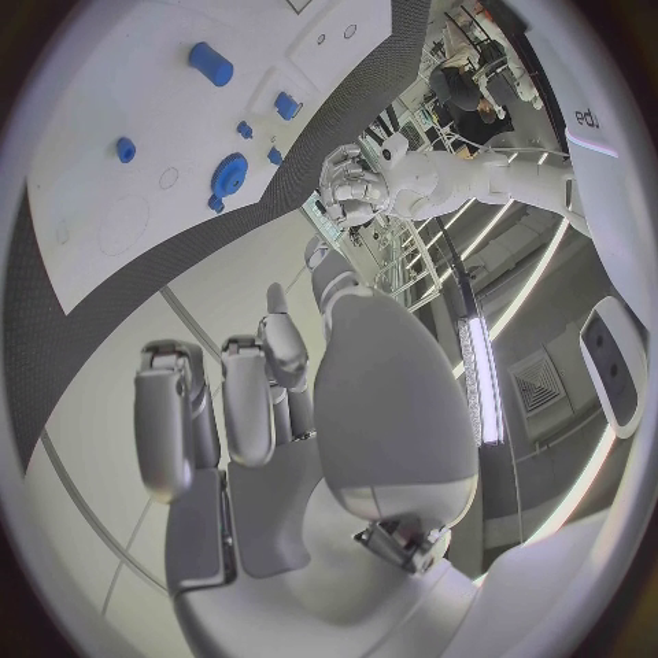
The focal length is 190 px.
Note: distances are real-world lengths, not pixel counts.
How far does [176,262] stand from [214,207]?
0.119 metres

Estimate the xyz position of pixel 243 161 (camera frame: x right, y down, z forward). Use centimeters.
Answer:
(-11.4, -19.4, 21.1)

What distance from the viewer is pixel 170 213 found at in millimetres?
173

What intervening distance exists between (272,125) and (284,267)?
107.7cm

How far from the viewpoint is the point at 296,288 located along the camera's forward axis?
1.323 meters

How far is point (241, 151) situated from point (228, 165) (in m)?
0.032

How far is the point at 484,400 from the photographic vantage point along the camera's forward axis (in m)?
0.432

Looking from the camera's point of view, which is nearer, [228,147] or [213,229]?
[228,147]

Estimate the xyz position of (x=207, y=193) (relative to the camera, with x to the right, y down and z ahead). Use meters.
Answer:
(-0.170, -0.159, 0.215)

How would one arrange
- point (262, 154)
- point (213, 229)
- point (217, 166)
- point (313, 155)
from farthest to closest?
point (313, 155)
point (213, 229)
point (262, 154)
point (217, 166)

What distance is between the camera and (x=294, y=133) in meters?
0.264

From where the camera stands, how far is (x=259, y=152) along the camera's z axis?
240mm

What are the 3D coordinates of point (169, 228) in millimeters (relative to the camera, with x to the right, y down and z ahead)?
(-212, -111, 189)

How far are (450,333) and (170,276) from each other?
9.413 ft

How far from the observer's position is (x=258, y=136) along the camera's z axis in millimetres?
205

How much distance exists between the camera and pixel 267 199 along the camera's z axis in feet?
1.404

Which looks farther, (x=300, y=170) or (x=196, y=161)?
(x=300, y=170)

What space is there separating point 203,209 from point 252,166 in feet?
0.337

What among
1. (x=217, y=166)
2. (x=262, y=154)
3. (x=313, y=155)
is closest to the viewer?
(x=217, y=166)

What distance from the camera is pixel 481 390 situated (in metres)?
0.449

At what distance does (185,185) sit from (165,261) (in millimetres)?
124

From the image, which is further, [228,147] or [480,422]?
[480,422]

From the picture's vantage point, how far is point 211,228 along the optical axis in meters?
0.304
